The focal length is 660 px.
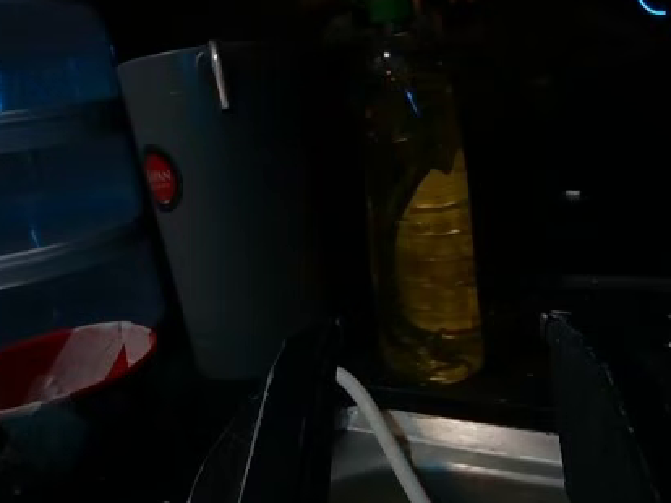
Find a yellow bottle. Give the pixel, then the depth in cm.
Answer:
(431, 266), 45.9 cm

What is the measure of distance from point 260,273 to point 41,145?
0.651 ft

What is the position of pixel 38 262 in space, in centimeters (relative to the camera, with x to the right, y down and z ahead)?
(-22.6, 0.7, 52.0)

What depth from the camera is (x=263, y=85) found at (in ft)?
1.48

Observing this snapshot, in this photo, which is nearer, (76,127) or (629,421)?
(629,421)

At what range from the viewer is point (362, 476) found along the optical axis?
43.0cm

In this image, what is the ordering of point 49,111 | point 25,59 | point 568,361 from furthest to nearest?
point 25,59
point 49,111
point 568,361

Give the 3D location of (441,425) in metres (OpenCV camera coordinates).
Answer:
(0.071, 0.116, 0.435)

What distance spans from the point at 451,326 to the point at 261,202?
6.35 inches

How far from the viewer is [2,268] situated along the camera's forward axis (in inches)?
20.09

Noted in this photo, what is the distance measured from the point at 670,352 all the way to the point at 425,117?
0.749 ft

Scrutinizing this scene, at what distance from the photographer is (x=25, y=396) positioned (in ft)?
1.52

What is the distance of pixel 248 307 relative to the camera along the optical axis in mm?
487

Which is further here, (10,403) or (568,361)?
(10,403)

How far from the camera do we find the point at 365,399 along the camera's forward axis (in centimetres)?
45.1

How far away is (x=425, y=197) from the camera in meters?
0.45

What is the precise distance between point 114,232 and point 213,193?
14.4cm

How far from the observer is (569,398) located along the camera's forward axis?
0.10 m
